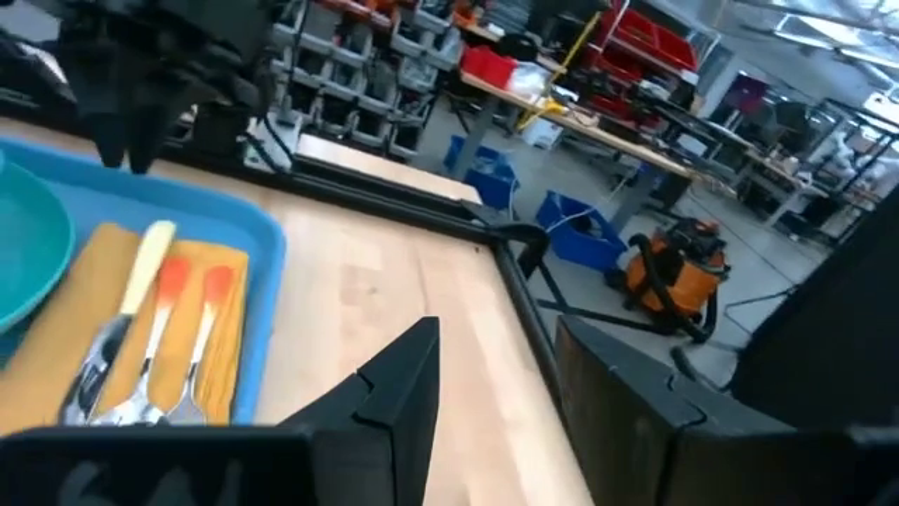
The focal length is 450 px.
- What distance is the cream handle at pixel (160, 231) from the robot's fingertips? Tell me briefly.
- approx 37.2 centimetres
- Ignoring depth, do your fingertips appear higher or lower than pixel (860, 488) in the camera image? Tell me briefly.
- The fingertips are higher in the camera image.
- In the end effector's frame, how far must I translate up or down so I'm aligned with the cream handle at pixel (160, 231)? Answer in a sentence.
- You'd move 5.7 centimetres down.
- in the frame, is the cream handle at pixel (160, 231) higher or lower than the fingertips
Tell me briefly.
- The cream handle at pixel (160, 231) is higher in the frame.
